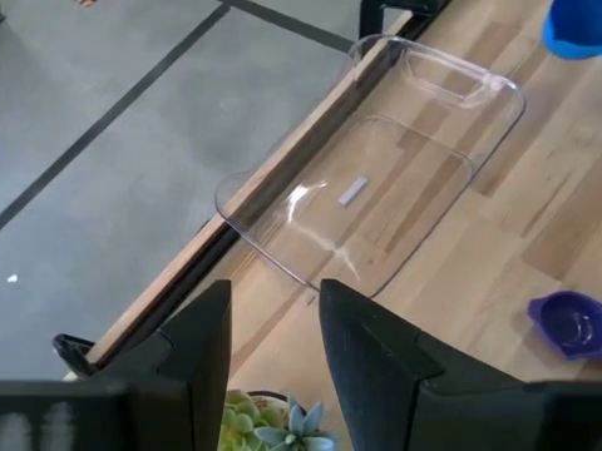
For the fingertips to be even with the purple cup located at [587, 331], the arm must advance 0.194 m.
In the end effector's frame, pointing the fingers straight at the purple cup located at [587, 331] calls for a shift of 0.280 m to the right and 0.142 m down.
